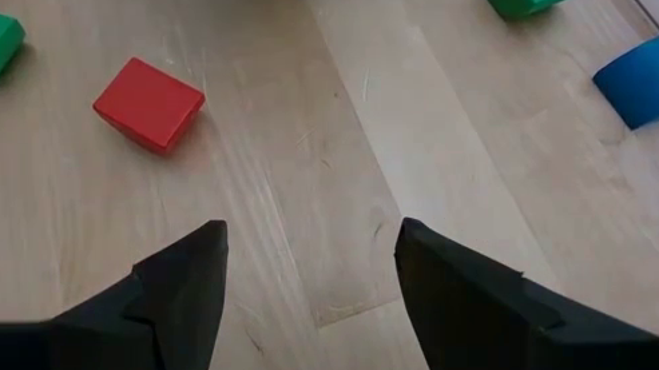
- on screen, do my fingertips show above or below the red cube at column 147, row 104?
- below
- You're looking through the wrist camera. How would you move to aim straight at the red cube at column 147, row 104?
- left by 6.5 cm and up by 1.4 cm
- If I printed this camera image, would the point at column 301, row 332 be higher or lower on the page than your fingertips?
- lower
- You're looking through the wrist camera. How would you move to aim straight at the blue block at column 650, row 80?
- right by 14.4 cm and up by 2.4 cm
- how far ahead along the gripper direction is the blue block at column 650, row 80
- roughly 8.4 cm
